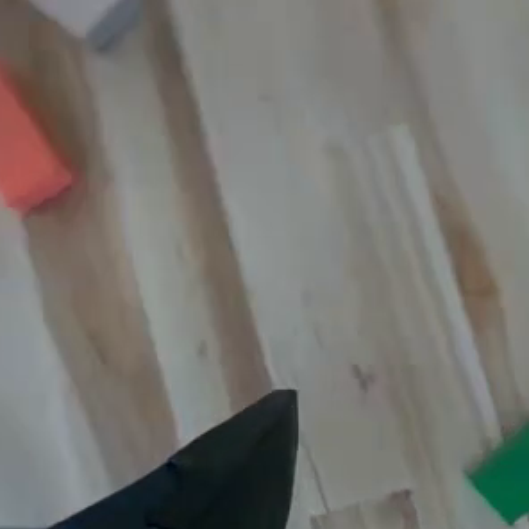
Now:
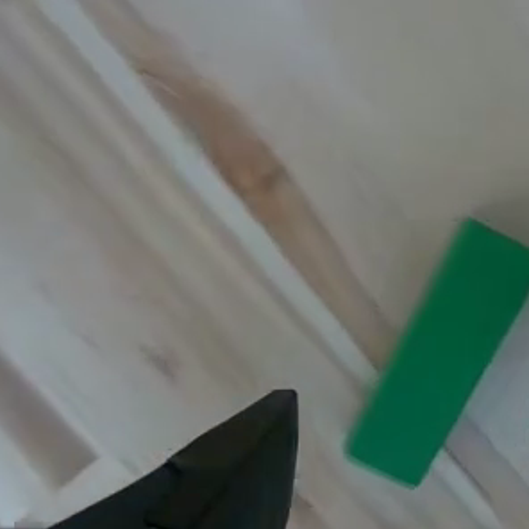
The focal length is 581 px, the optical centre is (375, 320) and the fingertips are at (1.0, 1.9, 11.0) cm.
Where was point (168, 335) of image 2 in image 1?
[375, 364]
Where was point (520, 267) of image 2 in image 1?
out of view
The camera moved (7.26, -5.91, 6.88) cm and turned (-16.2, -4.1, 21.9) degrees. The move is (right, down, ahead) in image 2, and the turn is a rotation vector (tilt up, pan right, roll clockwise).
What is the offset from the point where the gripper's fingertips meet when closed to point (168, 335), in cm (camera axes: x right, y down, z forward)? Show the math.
Match in image 1: (375, 364)
Lens distortion: small
Without the rotation = (375, 364) rotated by (16.2, 4.1, -21.9) degrees = (401, 190)
Shift in x = 401 − 168 = 233 px
Pixels from centre = 401 − 375 = 26 px
Depth = (focal length × move right − pixels from centre × move ahead) / shift = (581 × 7.26 − 26 × 6.88) / 233 = (4218.06 − 178.88) / 233 = 4039.18 / 233 = 17.3 cm
Right of the camera = (x − centre x) × depth / focal length = (168 − 375) × 17.3 / 581 = -6.2 cm
Down from the camera = (y − centre y) × depth / focal length = (335 − 320) × 17.3 / 581 = 0.4 cm
Offset = (right, down, depth) − fingertips = (-6.2, 0.4, 17.3) − (1.0, 1.9, 11.0) = (-7.2, -1.5, 6.3) cm
Would closing now pinch that exact spot? no
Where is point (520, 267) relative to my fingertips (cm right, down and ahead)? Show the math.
Match in image 1: out of view, so can't triangulate
Estimated depth ≈ 15.0 cm
Right of the camera = (x − centre x) × depth / focal length = (520 − 375) × 15.0 / 581 = 3.7 cm
Down from the camera = (y − centre y) × depth / focal length = (267 − 320) × 15.0 / 581 = -1.4 cm
Offset = (right, down, depth) − fingertips = (3.7, -1.4, 15.0) − (1.0, 1.9, 11.0) = (2.7, -3.3, 4.0) cm
Would closing now pinch that exact spot? no
